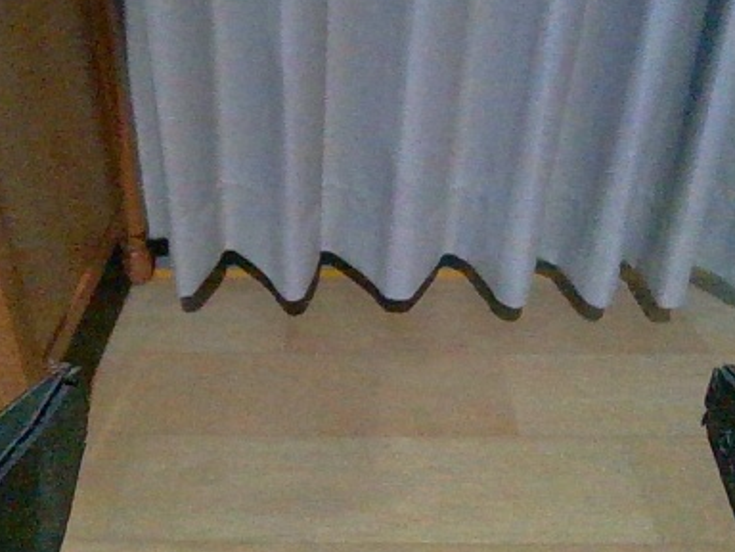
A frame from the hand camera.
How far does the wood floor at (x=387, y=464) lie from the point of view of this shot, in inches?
30.8 in
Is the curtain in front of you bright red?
No, it's a pale bluish white.
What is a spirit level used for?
A spirit level is used to check whether a surface is perfectly horizontal or vertical.
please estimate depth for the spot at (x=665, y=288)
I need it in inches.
38.1 in
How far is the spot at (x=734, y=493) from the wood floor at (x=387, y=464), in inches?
27.6 in
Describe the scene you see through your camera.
A pale curtain hangs in folds down to just above a light wood-look floor. A brown wooden piece stands on the left, and dark gripper parts show at the lower left and right edges. The image is somewhat grainy.
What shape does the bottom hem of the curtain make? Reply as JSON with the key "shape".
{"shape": "wavy zigzag"}
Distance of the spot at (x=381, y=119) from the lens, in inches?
34.4 in
